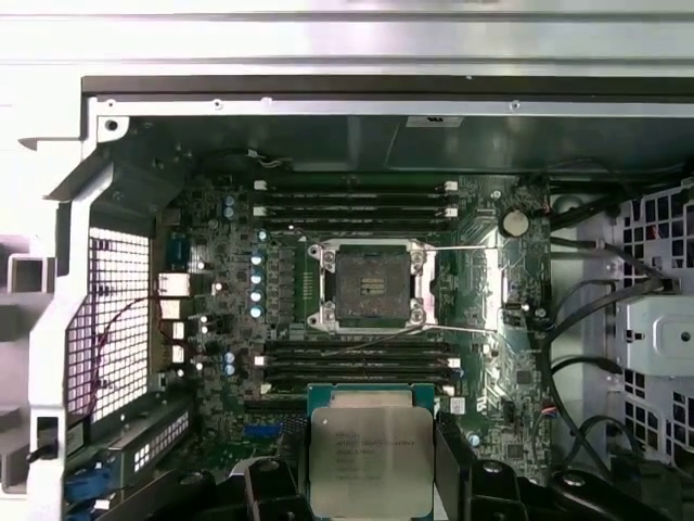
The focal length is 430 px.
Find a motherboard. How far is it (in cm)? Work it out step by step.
Position in the image: (331, 277)
Endpoints: (162, 320), (542, 326)
Size in pixels = sqrt((542 - 162)^2 + (326 - 320)^2) = 380 px
Physical size: about 29.4 cm
Distance from the camera = focal length * physical size / size in pixels = 430 * 29.4 / 380 = 33.3 cm
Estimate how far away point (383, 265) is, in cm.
34.1
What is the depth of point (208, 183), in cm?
34.7
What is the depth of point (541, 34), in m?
0.368
